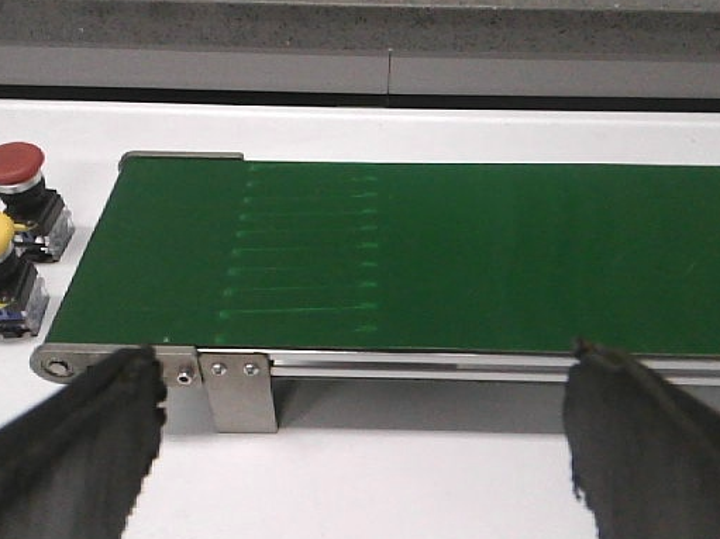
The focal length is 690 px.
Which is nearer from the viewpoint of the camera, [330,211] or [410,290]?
[410,290]

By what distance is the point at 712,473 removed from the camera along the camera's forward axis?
7.8cm

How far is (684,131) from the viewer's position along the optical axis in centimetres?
57.3

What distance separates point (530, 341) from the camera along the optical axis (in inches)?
13.34

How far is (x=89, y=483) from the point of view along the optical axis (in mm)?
90

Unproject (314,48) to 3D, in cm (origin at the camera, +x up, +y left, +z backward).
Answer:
(18.2, 3.7, -56.2)

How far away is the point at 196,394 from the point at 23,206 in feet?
0.554

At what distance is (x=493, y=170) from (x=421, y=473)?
188 mm

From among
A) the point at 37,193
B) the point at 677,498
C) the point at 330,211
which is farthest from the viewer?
the point at 37,193

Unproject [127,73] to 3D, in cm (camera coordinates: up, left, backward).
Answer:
(16.8, 20.0, -59.0)

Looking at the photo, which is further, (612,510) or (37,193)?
(37,193)

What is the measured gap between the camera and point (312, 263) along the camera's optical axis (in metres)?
0.376

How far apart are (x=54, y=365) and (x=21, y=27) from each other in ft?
1.144

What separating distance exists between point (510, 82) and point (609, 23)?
8.9 centimetres

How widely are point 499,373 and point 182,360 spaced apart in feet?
0.507

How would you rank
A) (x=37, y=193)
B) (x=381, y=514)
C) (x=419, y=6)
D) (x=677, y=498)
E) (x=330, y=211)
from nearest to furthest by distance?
(x=677, y=498), (x=381, y=514), (x=330, y=211), (x=37, y=193), (x=419, y=6)

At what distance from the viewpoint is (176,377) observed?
1.122 feet

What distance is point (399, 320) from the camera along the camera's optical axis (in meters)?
0.348

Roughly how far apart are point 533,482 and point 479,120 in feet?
1.067

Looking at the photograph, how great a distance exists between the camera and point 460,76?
1.903 feet

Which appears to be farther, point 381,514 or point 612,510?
point 381,514

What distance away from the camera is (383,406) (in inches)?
15.55

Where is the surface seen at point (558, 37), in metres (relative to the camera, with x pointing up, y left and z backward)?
(0.186, -0.159, -0.545)
